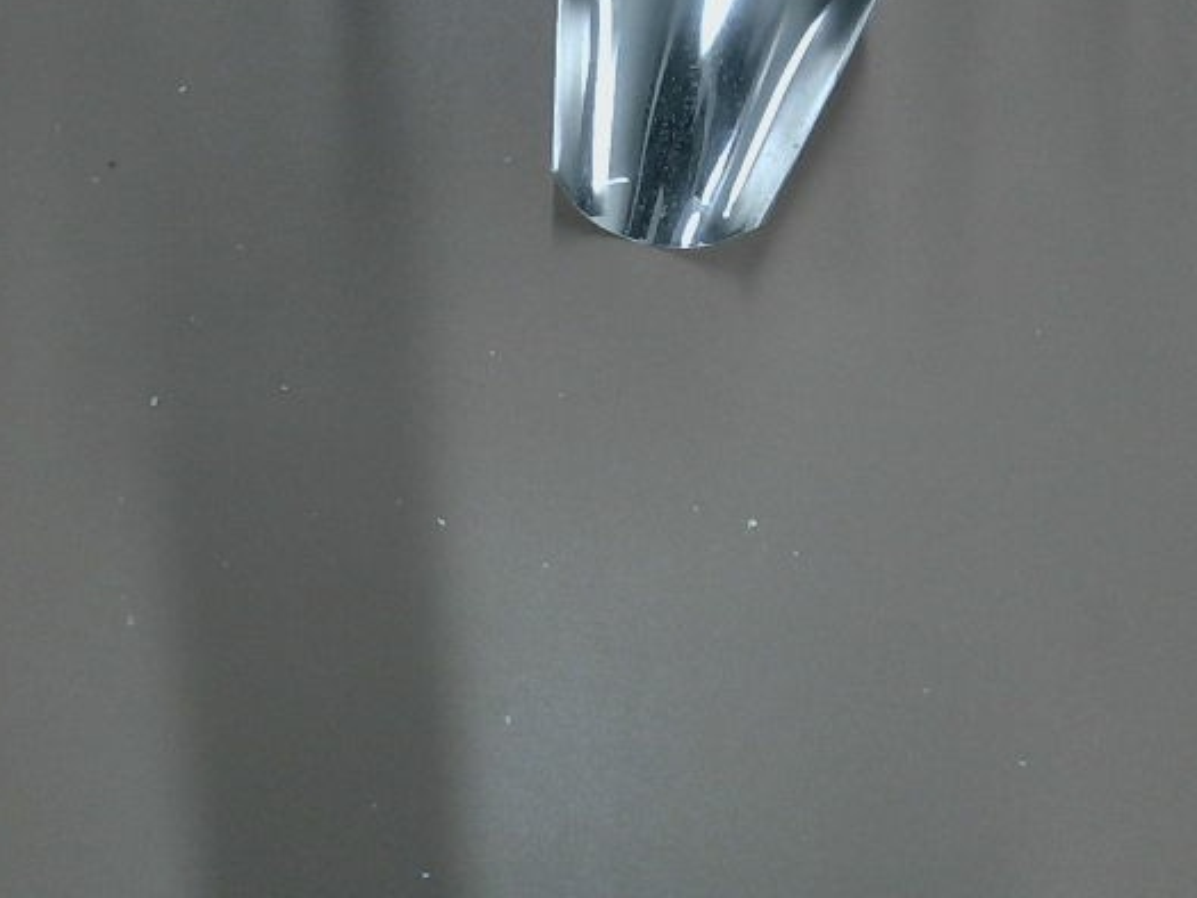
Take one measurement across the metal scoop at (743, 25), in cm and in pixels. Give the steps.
Physical size ≈ 9.3 cm
Endpoints: (558, 18), (865, 30)
Size in pixels = √((865 - 558)² + (30 - 18)²) = 307 px
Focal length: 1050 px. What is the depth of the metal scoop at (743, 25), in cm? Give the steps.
Distance = focal length × physical size / size in pixels = 1050 × 9.3 / 307 = 31.8 cm
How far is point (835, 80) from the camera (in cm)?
32.3
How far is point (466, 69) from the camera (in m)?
0.34
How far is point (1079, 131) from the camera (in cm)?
34.2
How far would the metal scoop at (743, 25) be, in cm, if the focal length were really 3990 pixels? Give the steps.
Distance = focal length × physical size / size in pixels = 3990 × 9.3 / 307 = 120.9 cm
